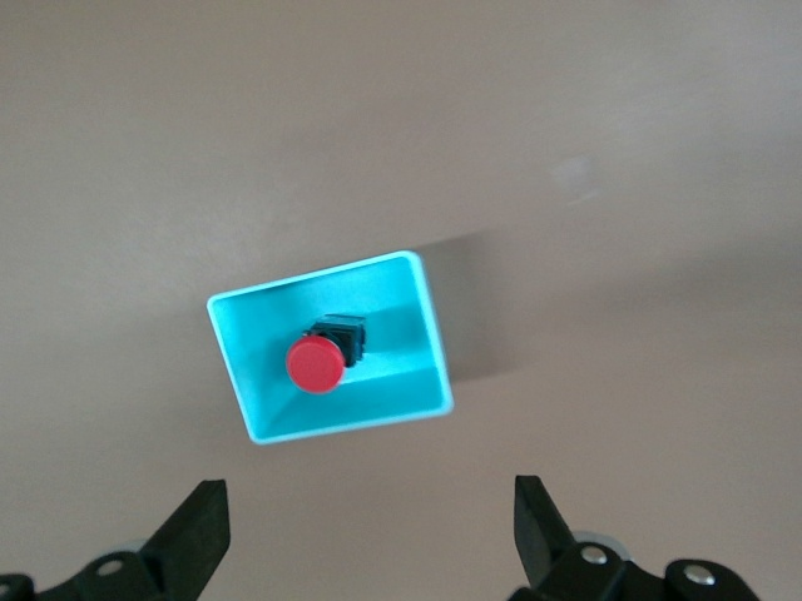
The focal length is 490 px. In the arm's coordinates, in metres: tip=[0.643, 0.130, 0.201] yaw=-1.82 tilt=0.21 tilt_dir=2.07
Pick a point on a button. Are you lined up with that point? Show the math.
Button: at (315, 363)
Where the gripper would land: (433, 323)
Offset right in the picture ≈ -0.067 m
Offset up in the picture ≈ -0.006 m
Picture right, in the arm's axes = (cos(yaw), sin(yaw)) = (cos(-1.82), sin(-1.82)) = (-0.247, -0.969)
Picture up, in the arm's axes = (-sin(yaw), cos(yaw)) = (0.969, -0.247)
Move = offset right * picture right + offset up * picture up = -0.067 * (-0.247, -0.969) + (-0.006) * (0.969, -0.247) = (0.011, 0.066) m
Target = tip + move = (0.643, 0.130) + (0.011, 0.066) = (0.654, 0.196) m
Distance to move = sqrt(0.011^2 + 0.066^2) = 0.067 m
Lined up (within 0.02 m)? 0.067 >= 0.02, so no
